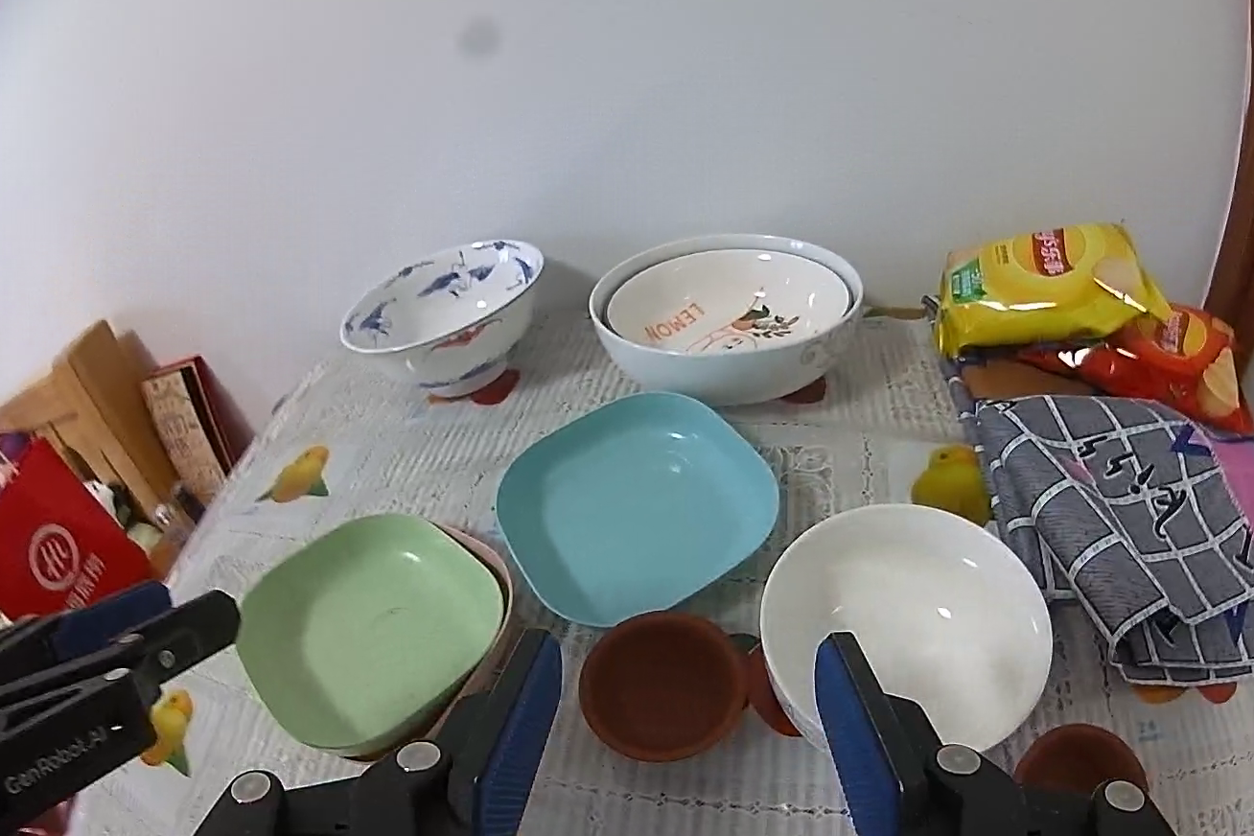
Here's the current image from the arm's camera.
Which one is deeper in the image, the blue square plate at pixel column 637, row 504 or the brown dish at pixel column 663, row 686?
The blue square plate lies farther out.

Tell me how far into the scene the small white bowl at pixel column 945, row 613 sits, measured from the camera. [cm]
Around 25.2 centimeters.

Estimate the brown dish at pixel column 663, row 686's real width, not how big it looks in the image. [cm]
Something like 7.1 centimeters.

